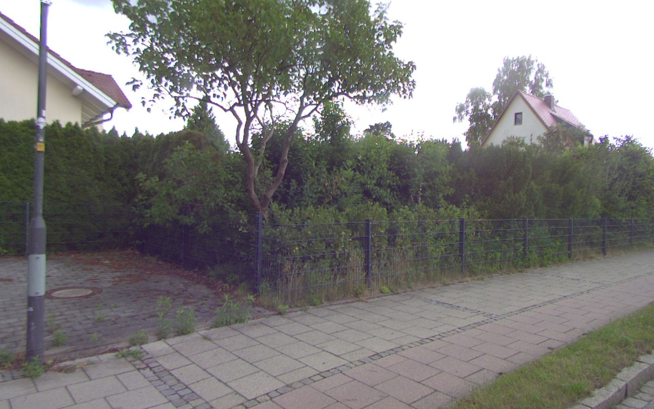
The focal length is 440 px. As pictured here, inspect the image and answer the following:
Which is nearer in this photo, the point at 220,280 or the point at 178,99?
the point at 178,99

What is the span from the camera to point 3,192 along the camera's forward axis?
871 centimetres

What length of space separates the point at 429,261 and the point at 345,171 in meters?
2.11

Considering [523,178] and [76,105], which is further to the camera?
[76,105]

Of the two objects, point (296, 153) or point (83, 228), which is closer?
point (296, 153)

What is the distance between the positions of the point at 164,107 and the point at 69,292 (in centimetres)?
282

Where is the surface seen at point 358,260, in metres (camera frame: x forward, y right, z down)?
(6.95, 0.49, 0.85)

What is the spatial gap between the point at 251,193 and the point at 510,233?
5615 millimetres

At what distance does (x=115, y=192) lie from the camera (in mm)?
10165

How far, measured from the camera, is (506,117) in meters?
32.8

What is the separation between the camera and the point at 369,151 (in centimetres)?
888

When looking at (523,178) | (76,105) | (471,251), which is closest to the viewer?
(471,251)

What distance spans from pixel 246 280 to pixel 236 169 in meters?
2.49

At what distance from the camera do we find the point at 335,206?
7.41 metres

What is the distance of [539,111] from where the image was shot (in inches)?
1210

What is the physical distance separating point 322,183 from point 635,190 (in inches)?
517

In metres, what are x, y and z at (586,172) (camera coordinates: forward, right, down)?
(13.31, 7.71, -0.92)

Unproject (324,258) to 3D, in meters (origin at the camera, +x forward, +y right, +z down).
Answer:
(6.63, -0.04, 0.78)

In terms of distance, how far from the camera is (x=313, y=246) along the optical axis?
255 inches

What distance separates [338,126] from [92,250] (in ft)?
20.0

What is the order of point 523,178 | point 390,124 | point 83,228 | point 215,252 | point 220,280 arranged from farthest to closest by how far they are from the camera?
point 390,124
point 523,178
point 83,228
point 215,252
point 220,280

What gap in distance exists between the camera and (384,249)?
7.30 metres

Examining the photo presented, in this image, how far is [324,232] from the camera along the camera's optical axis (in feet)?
25.5
